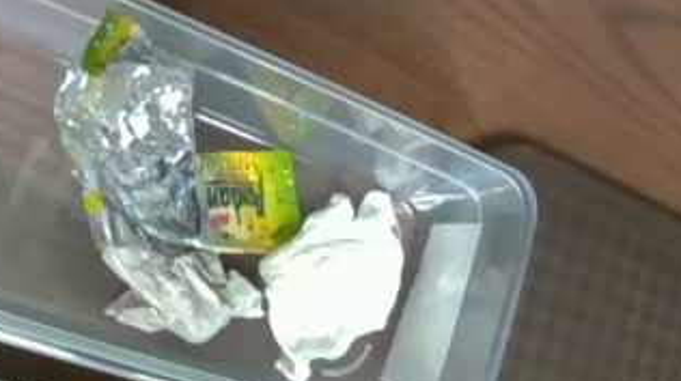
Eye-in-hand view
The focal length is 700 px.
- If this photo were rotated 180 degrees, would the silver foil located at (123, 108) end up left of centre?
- No.
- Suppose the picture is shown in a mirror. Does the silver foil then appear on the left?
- No.
